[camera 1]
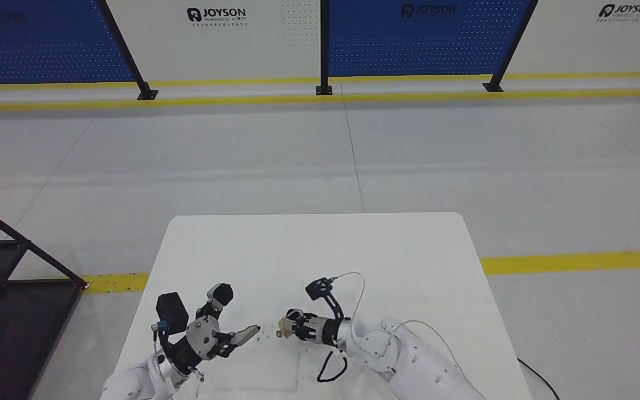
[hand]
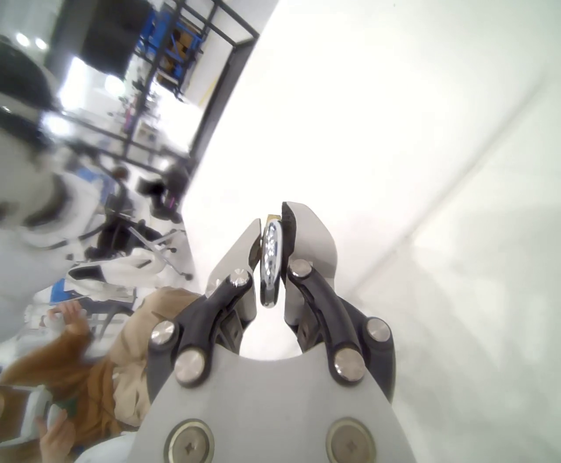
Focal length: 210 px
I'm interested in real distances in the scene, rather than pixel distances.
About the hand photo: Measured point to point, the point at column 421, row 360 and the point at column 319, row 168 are 165mm apart.
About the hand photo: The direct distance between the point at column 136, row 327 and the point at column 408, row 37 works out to 1076mm.
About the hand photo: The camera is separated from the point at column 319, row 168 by 205mm.
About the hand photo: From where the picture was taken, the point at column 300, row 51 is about 282mm away.
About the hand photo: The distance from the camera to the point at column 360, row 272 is 152mm.
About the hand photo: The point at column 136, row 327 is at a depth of 805mm.
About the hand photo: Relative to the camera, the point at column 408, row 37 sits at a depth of 163mm.
